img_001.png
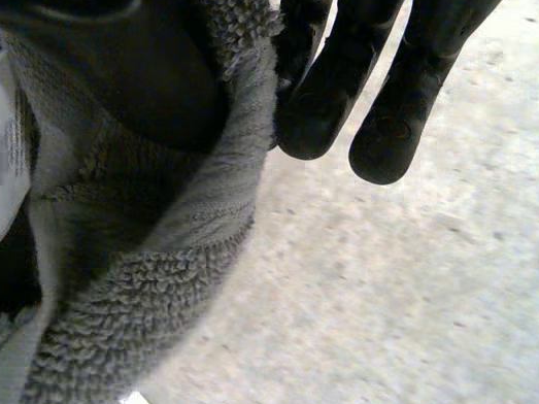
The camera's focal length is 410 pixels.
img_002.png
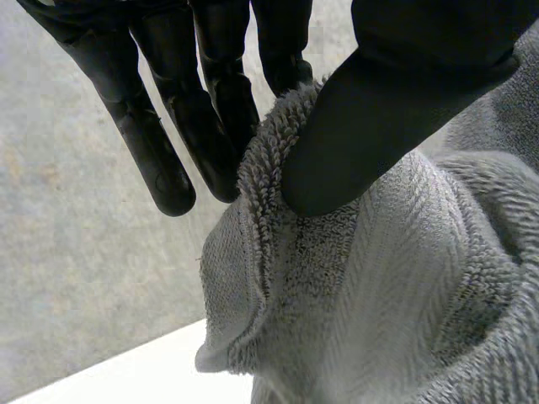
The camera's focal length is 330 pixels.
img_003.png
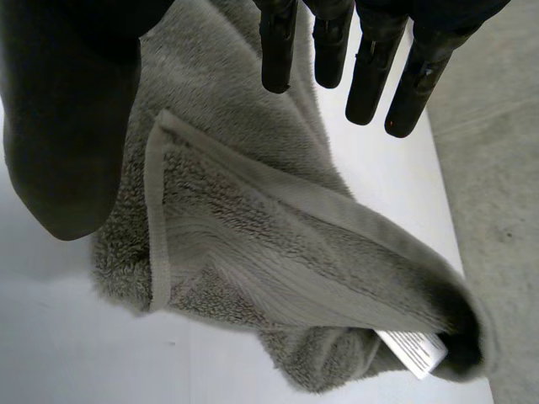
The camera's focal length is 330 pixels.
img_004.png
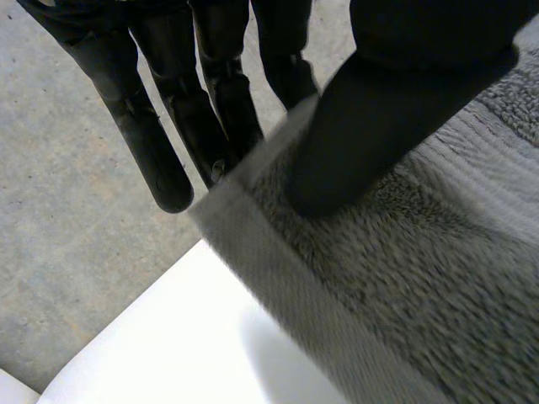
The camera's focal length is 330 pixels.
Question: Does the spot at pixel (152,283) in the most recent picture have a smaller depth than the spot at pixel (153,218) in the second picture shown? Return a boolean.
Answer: True

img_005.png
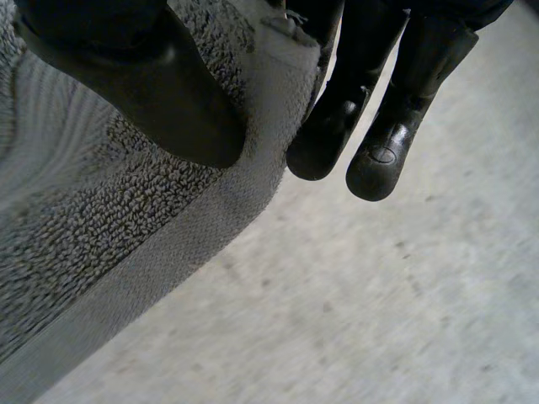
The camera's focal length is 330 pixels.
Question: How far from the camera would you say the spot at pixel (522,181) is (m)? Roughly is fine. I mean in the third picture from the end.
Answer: 0.53

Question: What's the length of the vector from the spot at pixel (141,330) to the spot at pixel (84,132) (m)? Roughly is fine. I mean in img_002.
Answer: 0.44

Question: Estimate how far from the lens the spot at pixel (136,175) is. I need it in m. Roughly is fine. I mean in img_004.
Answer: 0.47

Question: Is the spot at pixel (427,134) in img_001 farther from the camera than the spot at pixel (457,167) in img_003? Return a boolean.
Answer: True

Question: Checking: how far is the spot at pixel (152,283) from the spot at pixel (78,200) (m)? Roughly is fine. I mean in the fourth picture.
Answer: 0.16

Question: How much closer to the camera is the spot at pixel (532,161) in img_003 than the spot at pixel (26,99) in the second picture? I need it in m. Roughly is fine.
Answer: 0.10

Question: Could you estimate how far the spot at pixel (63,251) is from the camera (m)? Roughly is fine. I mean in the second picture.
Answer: 0.66

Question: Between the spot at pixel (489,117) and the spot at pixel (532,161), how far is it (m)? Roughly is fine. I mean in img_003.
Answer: 0.10

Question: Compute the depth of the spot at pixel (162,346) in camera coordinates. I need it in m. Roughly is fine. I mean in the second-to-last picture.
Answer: 0.34

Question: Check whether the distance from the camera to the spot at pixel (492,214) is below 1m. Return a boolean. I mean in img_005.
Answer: True

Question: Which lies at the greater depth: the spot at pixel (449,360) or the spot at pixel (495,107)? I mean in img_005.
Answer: spot at pixel (495,107)

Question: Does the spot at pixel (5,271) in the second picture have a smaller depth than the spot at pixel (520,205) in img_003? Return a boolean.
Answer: False

